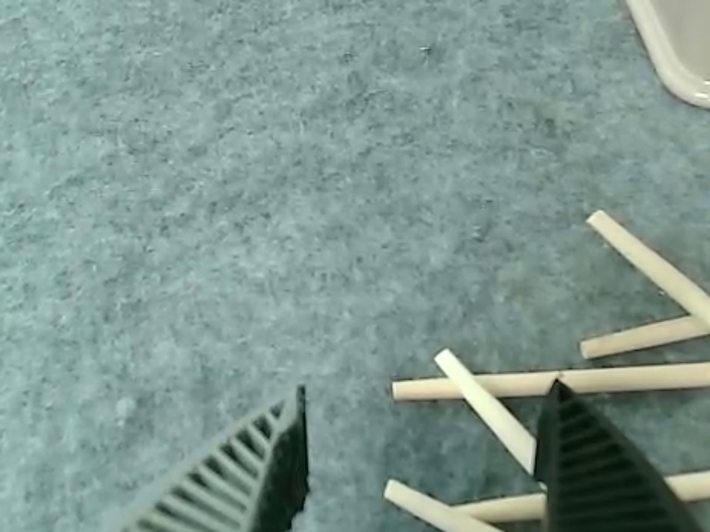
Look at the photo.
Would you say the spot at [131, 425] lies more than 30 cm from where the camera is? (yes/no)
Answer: No
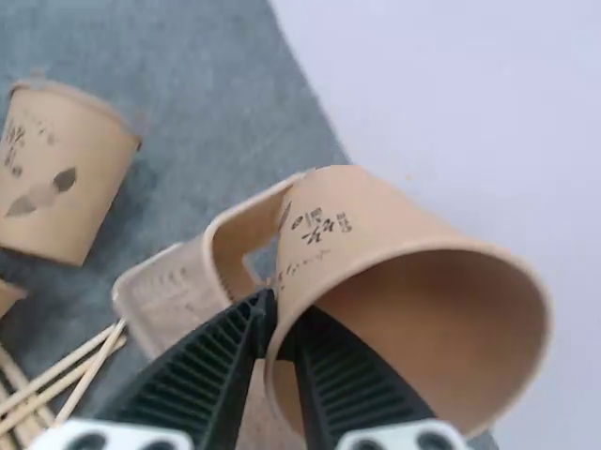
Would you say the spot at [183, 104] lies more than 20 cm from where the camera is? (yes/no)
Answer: Yes
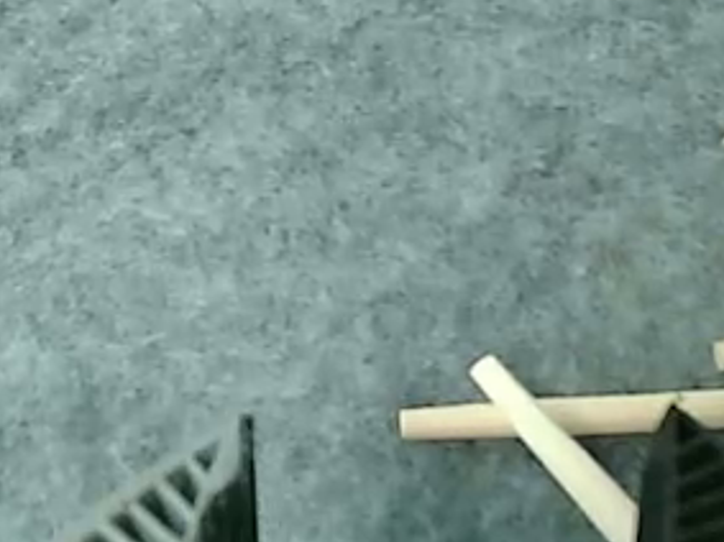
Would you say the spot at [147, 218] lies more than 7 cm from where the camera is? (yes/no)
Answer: Yes
